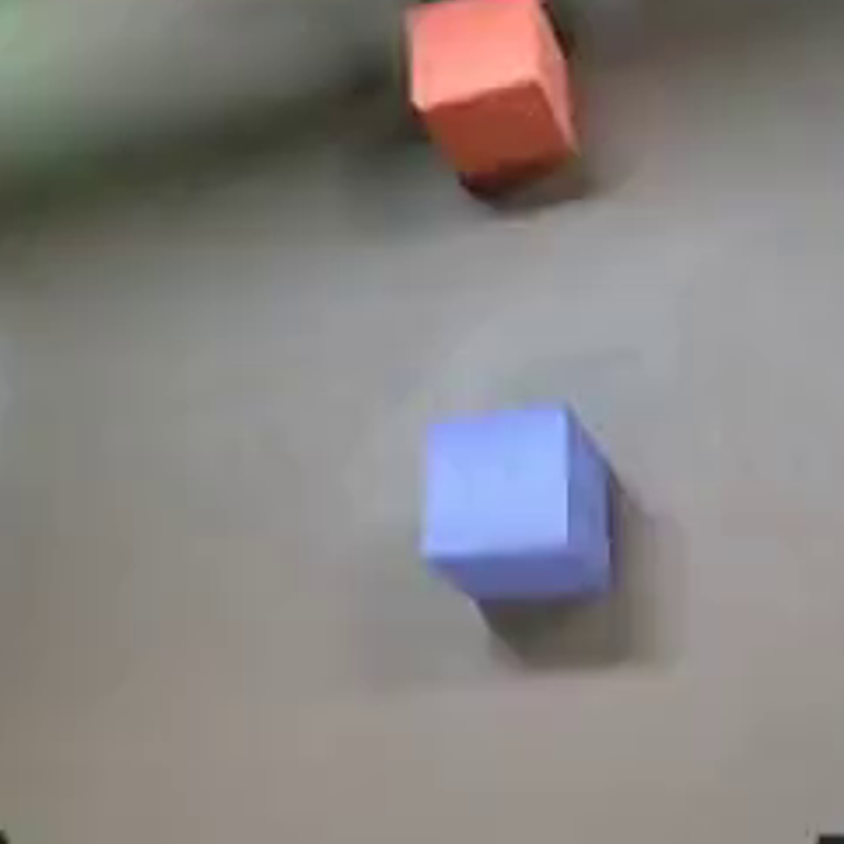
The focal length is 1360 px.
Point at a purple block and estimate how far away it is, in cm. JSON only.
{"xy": [516, 474], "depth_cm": 52.7}
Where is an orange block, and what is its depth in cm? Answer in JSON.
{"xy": [492, 103], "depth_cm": 62.3}
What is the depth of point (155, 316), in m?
0.703
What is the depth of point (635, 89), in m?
0.666
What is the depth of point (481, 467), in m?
0.533
